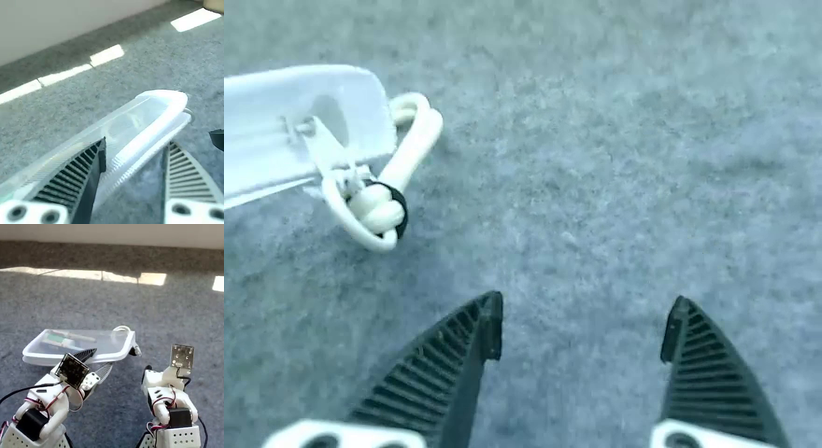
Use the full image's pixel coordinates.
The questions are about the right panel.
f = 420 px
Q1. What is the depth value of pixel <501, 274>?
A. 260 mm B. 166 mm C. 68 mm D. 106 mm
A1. B

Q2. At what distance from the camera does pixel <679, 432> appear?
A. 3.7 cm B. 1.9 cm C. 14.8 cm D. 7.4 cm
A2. D

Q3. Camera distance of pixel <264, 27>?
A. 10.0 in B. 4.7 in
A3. A

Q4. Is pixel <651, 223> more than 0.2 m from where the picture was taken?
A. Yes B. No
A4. B

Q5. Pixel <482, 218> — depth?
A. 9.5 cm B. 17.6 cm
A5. B

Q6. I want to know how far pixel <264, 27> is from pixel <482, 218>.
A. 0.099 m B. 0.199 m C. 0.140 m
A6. B

